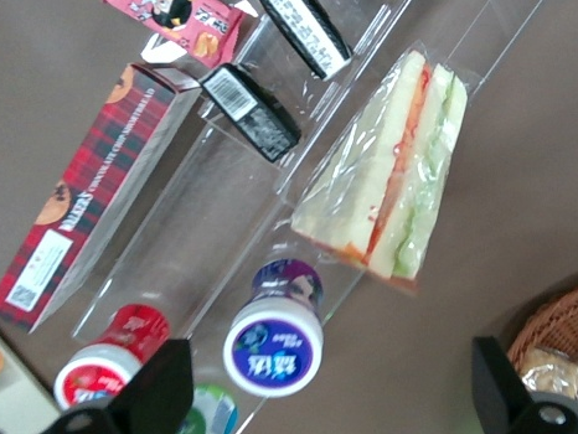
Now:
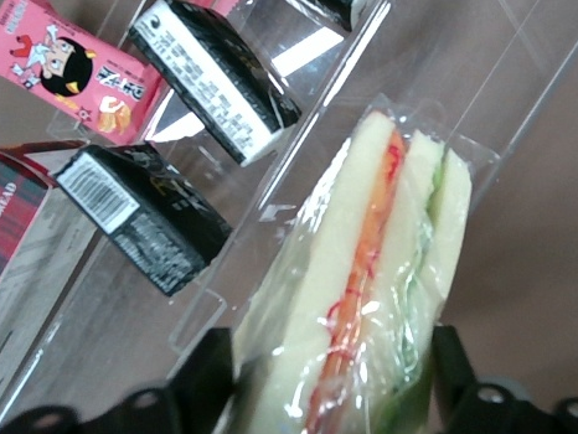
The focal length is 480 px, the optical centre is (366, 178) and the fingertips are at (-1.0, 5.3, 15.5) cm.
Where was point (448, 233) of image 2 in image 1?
[453, 121]
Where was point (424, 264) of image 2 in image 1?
[441, 134]
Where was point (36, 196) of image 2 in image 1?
[167, 98]
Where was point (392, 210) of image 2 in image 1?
[424, 104]
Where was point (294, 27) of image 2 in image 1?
out of view
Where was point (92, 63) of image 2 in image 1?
[191, 5]
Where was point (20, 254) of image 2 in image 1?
[152, 139]
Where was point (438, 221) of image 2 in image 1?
[448, 114]
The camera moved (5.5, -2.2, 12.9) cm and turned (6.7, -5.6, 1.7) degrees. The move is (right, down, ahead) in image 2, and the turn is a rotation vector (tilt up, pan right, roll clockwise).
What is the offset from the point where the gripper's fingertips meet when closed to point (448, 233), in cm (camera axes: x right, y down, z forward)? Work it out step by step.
In image 1: (453, 121)
Lens distortion: small
Without the rotation = (453, 121) rotated by (-6.7, 5.6, -1.7) degrees = (501, 173)
Disparity in y = 173 - 233 = -60 px
Pixels from centre = 173 - 178 = -5 px
Depth = (focal length * move down - pixels from centre * move ahead) / disparity = (480 * (-2.2) - (-5) * 12.9) / (-60) = (-1056 - (-64.5)) / (-60) = -991.5 / (-60) = 16.5 cm
Right of the camera = (x - centre x) * depth / focal length = (448 - 366) * 16.5 / 480 = 2.8 cm
Down from the camera = (y - centre y) * depth / focal length = (233 - 178) * 16.5 / 480 = 1.9 cm
Offset = (right, down, depth) - fingertips = (2.8, 1.9, 16.5) - (-1.0, 5.3, 15.5) = (3.8, -3.4, 1.0) cm
If I closed now, would that point be between the fingertips? no
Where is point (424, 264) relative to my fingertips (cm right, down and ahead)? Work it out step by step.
In image 1: (441, 134)
Lens distortion: small
Without the rotation = (441, 134) rotated by (-6.7, 5.6, -1.7) degrees = (489, 187)
Disparity in y = 187 - 264 = -77 px
Pixels from centre = 187 - 178 = 9 px
Depth = (focal length * move down - pixels from centre * move ahead) / disparity = (480 * (-2.2) - 9 * 12.9) / (-77) = (-1056 - 116.1) / (-77) = -1172.1 / (-77) = 15.2 cm
Right of the camera = (x - centre x) * depth / focal length = (424 - 366) * 15.2 / 480 = 1.8 cm
Down from the camera = (y - centre y) * depth / focal length = (264 - 178) * 15.2 / 480 = 2.7 cm
Offset = (right, down, depth) - fingertips = (1.8, 2.7, 15.2) - (-1.0, 5.3, 15.5) = (2.8, -2.6, -0.3) cm
If I closed now, would that point be between the fingertips? no
